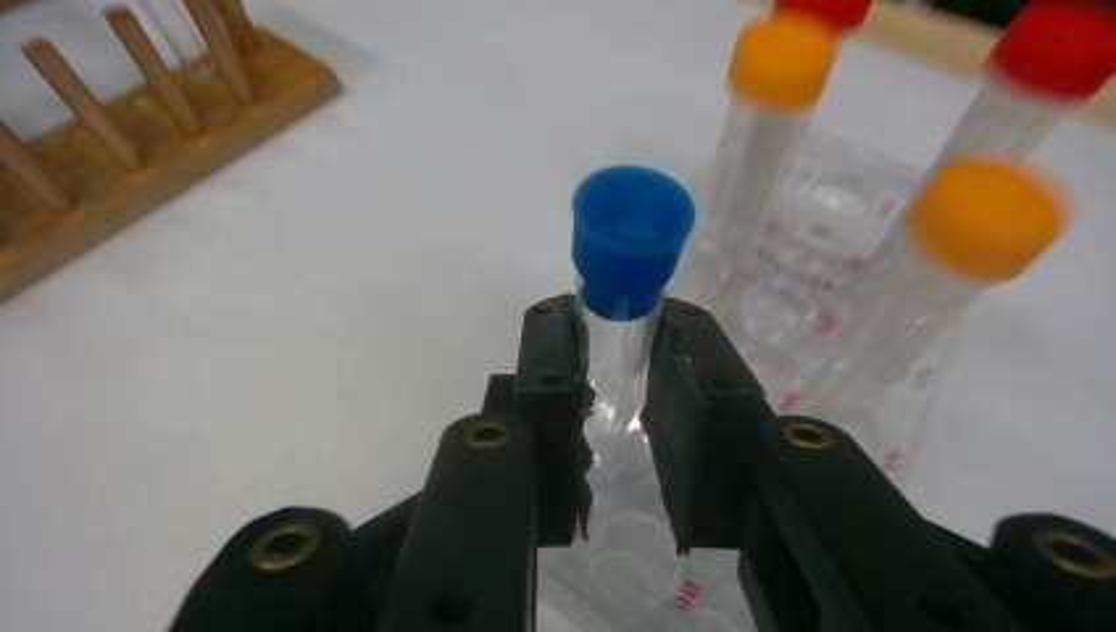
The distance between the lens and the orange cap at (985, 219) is 93 mm.
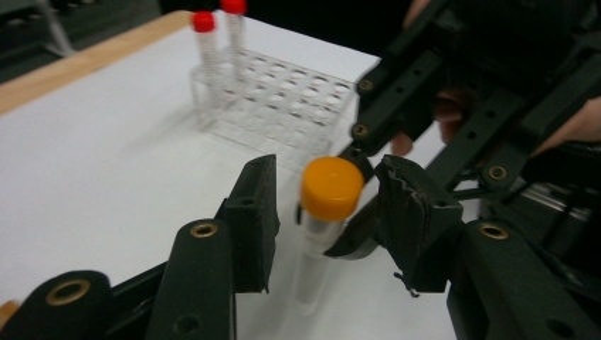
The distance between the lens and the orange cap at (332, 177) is 105 mm.
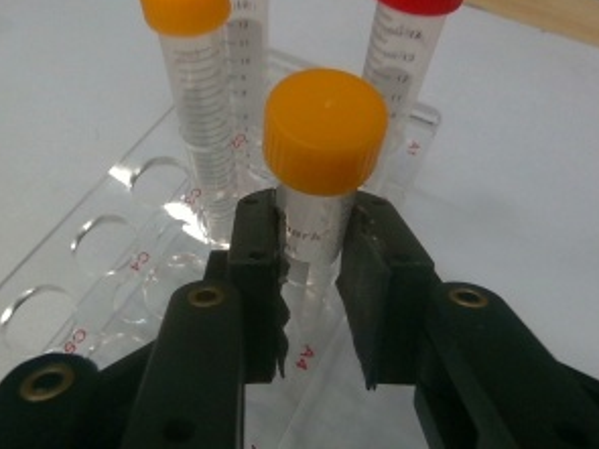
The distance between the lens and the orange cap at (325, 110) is 60 mm.
